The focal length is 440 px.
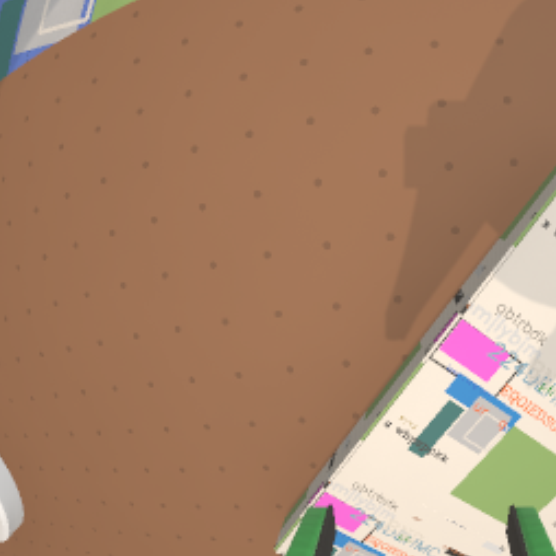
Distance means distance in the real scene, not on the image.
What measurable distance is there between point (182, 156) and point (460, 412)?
129 millimetres

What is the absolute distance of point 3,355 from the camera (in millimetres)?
206

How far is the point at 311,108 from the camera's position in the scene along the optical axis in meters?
0.139

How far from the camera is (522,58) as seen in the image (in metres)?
0.115

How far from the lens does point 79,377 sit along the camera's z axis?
0.190m

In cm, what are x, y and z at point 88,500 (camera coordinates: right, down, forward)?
(-11.3, 11.2, 21.0)

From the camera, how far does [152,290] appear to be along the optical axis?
0.168m

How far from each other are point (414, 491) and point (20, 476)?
23.6 centimetres

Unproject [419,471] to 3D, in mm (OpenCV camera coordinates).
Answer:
(45, 63, 129)

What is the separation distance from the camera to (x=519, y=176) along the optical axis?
4.82 inches

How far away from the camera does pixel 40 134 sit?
17.3 centimetres

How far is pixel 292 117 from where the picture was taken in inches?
5.56
